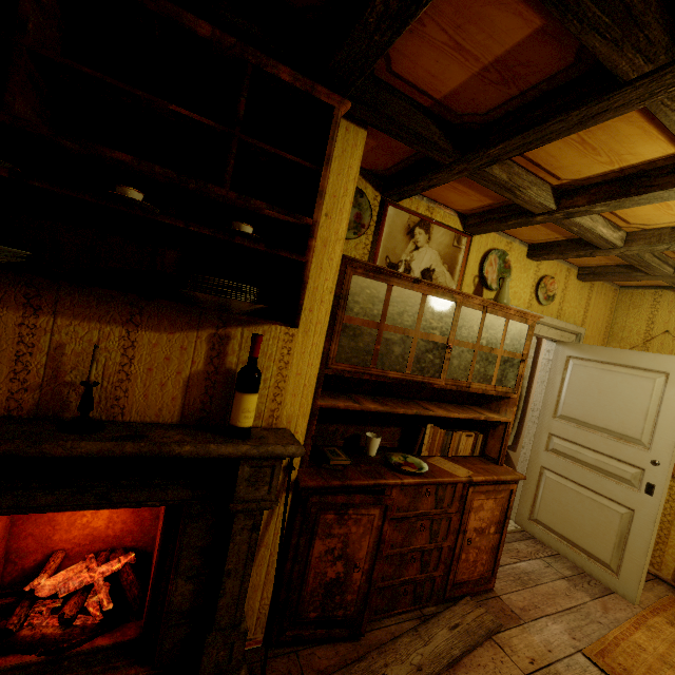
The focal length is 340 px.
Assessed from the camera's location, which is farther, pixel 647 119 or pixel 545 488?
pixel 545 488

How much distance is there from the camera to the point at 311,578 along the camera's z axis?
1893mm

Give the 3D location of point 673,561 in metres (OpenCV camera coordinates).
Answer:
(3.23, 2.15, 3.24)

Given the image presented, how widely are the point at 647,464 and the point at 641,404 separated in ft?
1.65

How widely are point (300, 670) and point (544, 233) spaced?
11.4 feet

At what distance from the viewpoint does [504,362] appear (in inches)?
102

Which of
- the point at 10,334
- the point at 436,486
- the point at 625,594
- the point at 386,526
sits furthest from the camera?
the point at 625,594

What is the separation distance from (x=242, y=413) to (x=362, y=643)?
65.2 inches

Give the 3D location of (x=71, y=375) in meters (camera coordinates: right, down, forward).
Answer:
(-1.05, 0.15, 1.33)

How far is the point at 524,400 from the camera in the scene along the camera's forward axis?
15.7ft

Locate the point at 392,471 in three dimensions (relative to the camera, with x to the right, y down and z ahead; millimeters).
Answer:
(357, 866, 2174)

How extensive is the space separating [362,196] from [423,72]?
0.98 metres

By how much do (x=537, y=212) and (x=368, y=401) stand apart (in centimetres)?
169

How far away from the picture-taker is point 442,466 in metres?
2.45

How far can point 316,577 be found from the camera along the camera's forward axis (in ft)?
6.24

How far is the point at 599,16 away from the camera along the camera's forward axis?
0.95m

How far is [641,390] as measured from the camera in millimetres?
2980

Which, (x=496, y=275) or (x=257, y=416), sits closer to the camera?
(x=257, y=416)

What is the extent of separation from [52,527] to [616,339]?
5331 millimetres

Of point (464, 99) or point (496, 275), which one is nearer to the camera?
point (464, 99)

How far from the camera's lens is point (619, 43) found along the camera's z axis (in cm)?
101

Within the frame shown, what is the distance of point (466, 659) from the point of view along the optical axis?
6.66 feet

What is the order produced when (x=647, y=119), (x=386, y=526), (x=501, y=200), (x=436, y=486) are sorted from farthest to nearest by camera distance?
(x=501, y=200) > (x=436, y=486) > (x=386, y=526) > (x=647, y=119)
